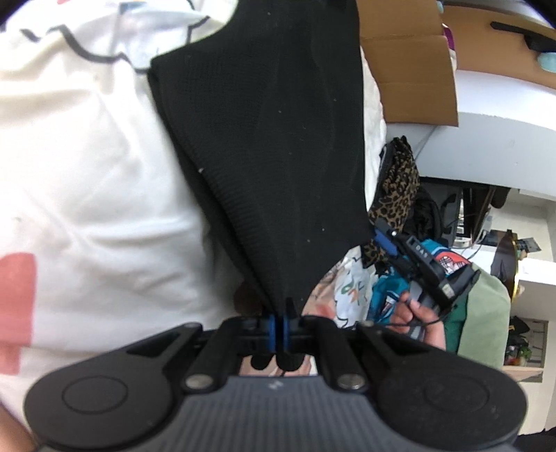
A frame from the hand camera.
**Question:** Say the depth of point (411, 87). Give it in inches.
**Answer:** The camera's distance to point (411, 87) comes out to 17.7 inches.

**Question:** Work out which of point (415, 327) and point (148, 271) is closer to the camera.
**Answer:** Depth-wise, of point (415, 327) and point (148, 271), the nearer is point (148, 271).

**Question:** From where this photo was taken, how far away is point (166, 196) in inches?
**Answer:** The depth of point (166, 196) is 4.8 inches.

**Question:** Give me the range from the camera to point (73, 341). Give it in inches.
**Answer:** The depth of point (73, 341) is 3.2 inches.

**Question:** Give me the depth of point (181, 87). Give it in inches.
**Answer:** Point (181, 87) is at a depth of 4.2 inches.

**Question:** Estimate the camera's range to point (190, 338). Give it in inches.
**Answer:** From the viewpoint of this photo, point (190, 338) is 3.2 inches away.

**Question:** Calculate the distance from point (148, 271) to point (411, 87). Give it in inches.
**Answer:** The direct distance between point (148, 271) and point (411, 87) works out to 24.8 inches.

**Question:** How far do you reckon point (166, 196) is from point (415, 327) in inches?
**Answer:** The 3D distance between point (166, 196) and point (415, 327) comes to 15.2 inches.

